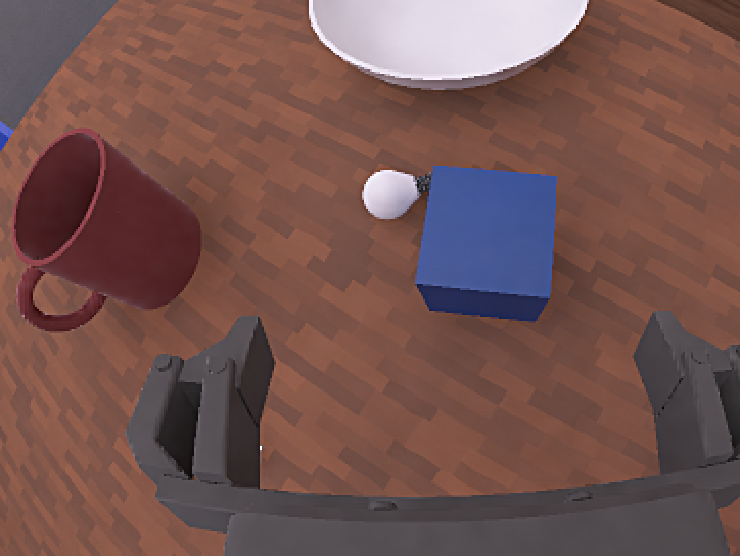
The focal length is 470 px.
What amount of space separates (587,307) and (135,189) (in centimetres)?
23.4

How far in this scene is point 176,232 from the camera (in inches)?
9.90

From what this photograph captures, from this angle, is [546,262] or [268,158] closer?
[546,262]

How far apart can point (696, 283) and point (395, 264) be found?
0.529 ft

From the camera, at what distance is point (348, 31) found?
0.889ft

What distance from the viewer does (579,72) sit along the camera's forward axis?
25.2cm

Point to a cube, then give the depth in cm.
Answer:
[487,242], 18.2 cm

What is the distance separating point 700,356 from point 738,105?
24.2cm

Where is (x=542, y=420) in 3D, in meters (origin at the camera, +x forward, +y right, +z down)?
(0.207, 0.081, 0.069)

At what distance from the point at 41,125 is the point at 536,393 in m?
0.471

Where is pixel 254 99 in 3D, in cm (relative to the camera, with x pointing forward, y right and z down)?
(30.1, -8.1, -12.0)

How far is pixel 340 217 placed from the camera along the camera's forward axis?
0.260 m

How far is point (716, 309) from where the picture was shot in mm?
197

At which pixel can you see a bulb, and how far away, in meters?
(393,193), 0.230 meters

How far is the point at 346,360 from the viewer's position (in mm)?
238

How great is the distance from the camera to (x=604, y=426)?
19.9cm

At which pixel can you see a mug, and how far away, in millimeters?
[115,236], 207 millimeters

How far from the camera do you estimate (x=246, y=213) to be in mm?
276
